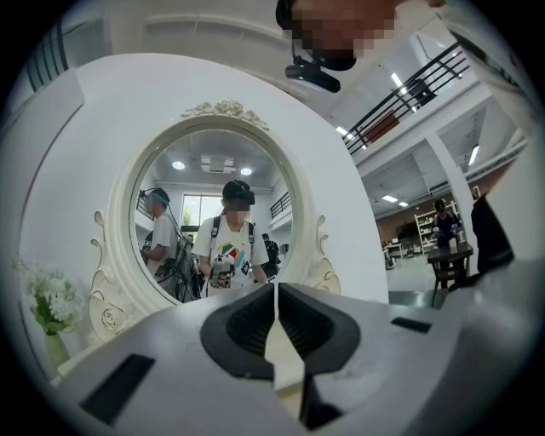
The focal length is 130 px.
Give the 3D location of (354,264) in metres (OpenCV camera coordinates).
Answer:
(0.321, 0.183, 0.446)

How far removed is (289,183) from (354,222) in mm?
371

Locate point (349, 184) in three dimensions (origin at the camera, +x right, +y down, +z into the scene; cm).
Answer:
(43.0, -19.7, 65.6)

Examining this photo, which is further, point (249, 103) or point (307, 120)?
point (307, 120)

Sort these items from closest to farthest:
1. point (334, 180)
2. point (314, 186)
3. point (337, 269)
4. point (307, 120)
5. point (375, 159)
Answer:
point (337, 269), point (314, 186), point (334, 180), point (307, 120), point (375, 159)

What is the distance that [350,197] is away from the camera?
0.603 meters

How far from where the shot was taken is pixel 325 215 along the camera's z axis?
0.442m

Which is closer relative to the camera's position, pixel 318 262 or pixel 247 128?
pixel 318 262

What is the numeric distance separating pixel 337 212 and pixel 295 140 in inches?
14.54

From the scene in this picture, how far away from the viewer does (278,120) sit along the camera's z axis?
1.750 feet

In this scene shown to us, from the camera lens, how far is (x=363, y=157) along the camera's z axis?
235.7 cm

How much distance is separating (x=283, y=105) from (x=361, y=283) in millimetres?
1055

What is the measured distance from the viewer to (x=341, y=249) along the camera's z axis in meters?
0.426

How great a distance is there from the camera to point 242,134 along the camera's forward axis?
431mm

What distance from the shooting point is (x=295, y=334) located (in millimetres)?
77

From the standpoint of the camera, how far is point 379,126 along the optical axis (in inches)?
96.31

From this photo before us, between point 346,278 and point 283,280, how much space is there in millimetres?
259
